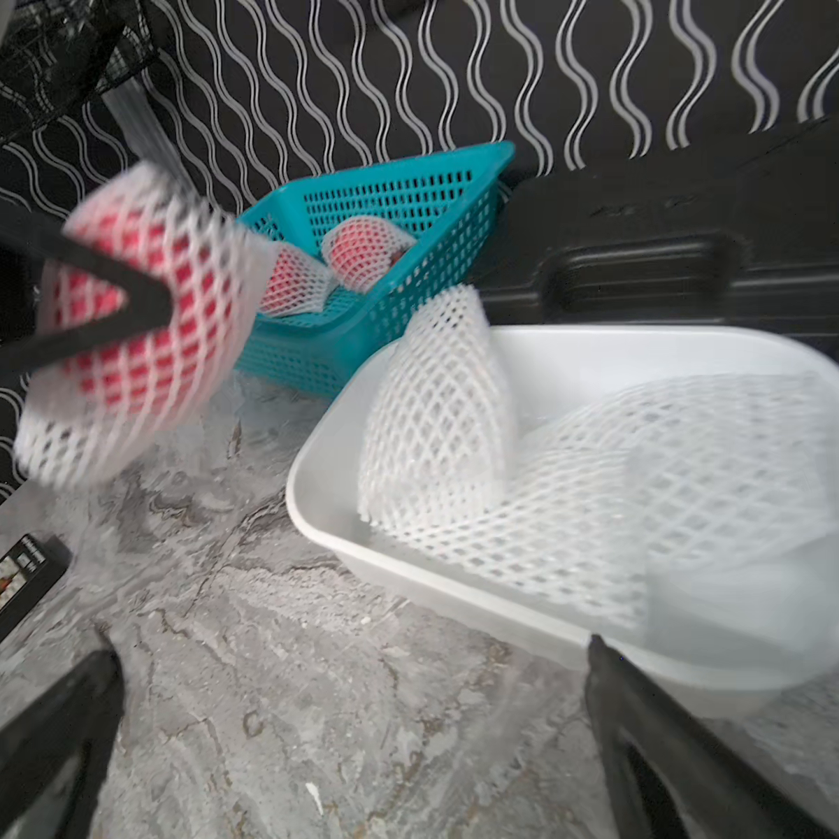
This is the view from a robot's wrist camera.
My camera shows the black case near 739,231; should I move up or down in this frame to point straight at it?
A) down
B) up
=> B) up
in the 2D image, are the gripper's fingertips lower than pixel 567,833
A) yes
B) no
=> B) no
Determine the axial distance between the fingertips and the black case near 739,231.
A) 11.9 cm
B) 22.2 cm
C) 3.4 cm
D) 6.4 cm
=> B) 22.2 cm
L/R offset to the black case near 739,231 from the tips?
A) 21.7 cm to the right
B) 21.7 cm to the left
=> A) 21.7 cm to the right
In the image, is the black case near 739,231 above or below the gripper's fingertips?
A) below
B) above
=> B) above
